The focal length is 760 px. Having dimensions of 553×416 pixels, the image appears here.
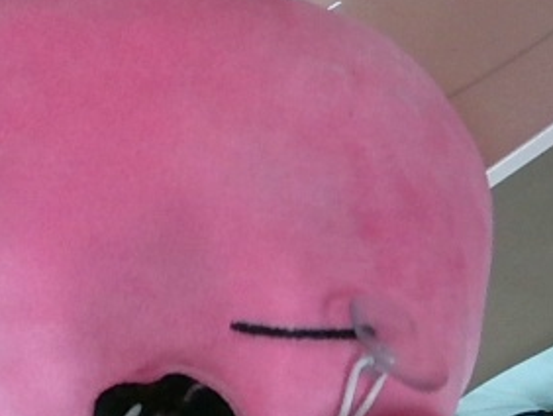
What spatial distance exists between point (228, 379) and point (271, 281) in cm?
2.4

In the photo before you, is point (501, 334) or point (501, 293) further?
point (501, 334)

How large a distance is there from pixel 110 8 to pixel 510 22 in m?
0.203

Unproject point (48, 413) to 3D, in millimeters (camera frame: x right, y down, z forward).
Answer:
(-49, 44, 159)

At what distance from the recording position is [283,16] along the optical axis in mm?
199

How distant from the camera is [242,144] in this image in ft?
0.588

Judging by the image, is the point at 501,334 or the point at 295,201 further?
the point at 501,334

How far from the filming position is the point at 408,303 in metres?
0.186

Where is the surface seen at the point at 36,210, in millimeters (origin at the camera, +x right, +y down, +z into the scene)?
(-54, 1, 166)

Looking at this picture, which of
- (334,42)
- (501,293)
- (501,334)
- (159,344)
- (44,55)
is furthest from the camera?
(501,334)

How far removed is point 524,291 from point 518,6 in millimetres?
390

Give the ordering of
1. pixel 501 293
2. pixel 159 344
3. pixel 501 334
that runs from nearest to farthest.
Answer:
pixel 159 344
pixel 501 293
pixel 501 334

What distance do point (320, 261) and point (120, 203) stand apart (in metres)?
0.048

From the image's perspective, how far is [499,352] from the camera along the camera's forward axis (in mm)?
754

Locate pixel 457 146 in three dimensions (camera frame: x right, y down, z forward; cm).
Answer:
(4.9, -1.7, 20.9)

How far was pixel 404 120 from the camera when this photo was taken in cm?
20.0

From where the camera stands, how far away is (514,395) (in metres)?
0.844

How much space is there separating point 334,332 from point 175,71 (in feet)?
0.237

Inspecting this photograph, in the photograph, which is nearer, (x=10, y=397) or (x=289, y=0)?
(x=10, y=397)

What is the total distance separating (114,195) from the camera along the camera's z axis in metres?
0.169

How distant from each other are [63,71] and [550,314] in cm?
62.0

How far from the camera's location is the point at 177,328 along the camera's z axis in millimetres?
162

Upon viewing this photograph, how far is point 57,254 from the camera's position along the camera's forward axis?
0.536ft
